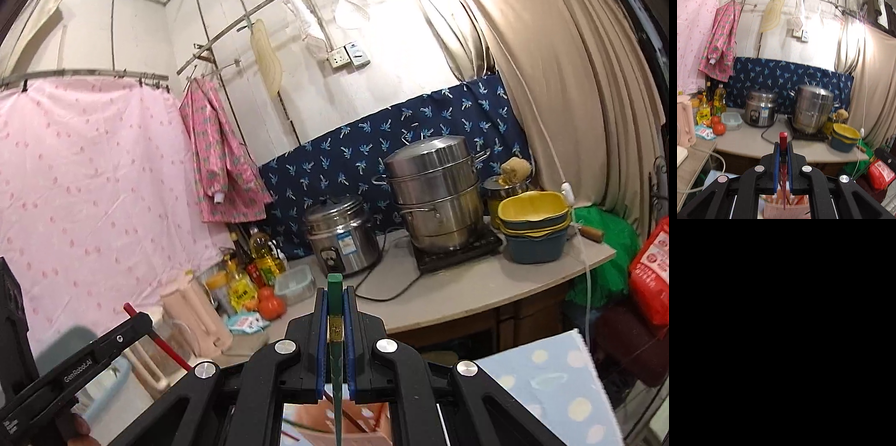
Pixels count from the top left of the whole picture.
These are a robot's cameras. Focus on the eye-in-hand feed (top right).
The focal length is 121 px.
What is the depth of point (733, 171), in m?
0.767
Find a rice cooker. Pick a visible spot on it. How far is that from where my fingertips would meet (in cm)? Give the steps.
Where the fingertips would meet: pixel (783, 145), depth ≈ 13.1 cm
Rice cooker: pixel (760, 111), depth ≈ 84.2 cm
Ahead = object depth − fingertip depth = 84.2 − 13.1 = 71.1 cm
Right of the fingertips ≈ -15.8 cm
Down from the fingertips ≈ -5.2 cm
Total distance = √(ahead² + right² + down²) = √(71.1² + (-15.8)² + (-5.2)²) = 73.0 cm
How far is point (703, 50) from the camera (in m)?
0.695
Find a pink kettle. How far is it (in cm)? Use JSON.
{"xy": [681, 120], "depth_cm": 41.1}
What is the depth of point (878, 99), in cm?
94.7
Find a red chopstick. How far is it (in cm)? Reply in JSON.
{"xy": [783, 163], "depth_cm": 11.6}
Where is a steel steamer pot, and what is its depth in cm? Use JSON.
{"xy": [813, 111], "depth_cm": 78.0}
